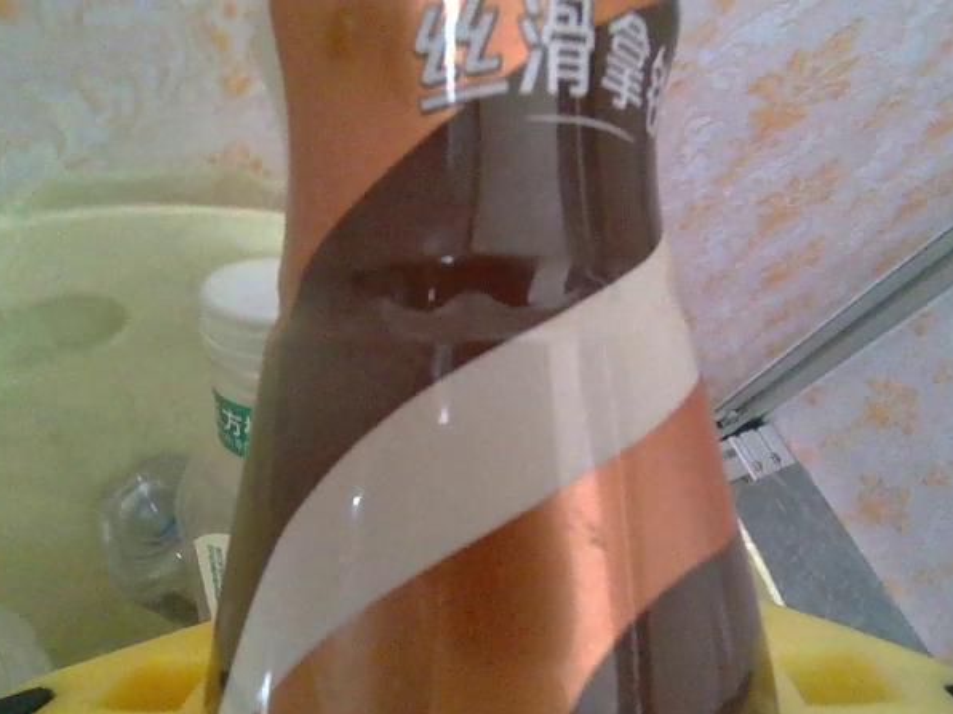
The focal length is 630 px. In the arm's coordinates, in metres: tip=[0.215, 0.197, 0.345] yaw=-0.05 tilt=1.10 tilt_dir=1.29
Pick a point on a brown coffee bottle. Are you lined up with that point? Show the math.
Brown coffee bottle: at (486, 571)
Spot straight below the gripper: (492, 617)
Offset right in the picture ≈ -0.017 m
Offset up in the picture ≈ -0.007 m, after correcting for the viewing angle (in raw pixels, the point is above the landing spot)
Picture right, in the arm's axes = (cos(yaw), sin(yaw)) = (cos(-0.05), sin(-0.05)) = (0.999, -0.050)
Picture up, in the arm's axes = (-sin(yaw), cos(yaw)) = (0.050, 0.999)
Move = offset right × picture right + offset up × picture up = -0.017 × (0.999, -0.050) + (-0.007) × (0.050, 0.999) = (-0.017, -0.006) m
Target = tip + move = (0.215, 0.197) + (-0.017, -0.006) = (0.198, 0.191) m
Length of the move = √((-0.017)² + (-0.006)²) = 0.018 m
Lined up (within 0.02 m)? 0.018 < 0.02, so yes
